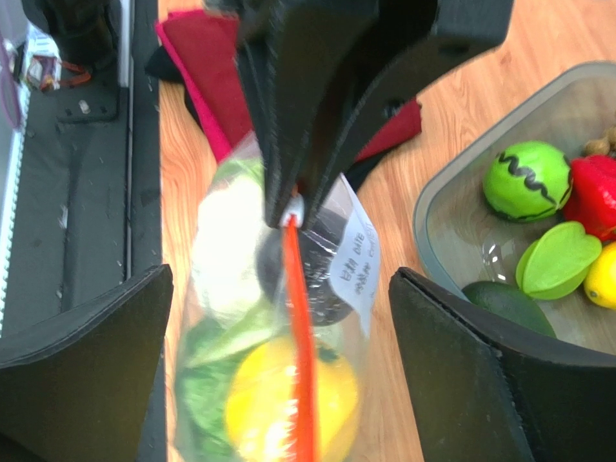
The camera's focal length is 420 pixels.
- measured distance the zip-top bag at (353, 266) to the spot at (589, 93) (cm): 49.0
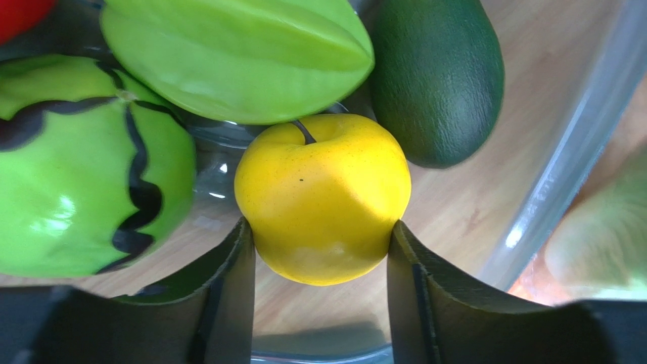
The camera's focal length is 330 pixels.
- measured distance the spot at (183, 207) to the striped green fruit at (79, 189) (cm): 3.7
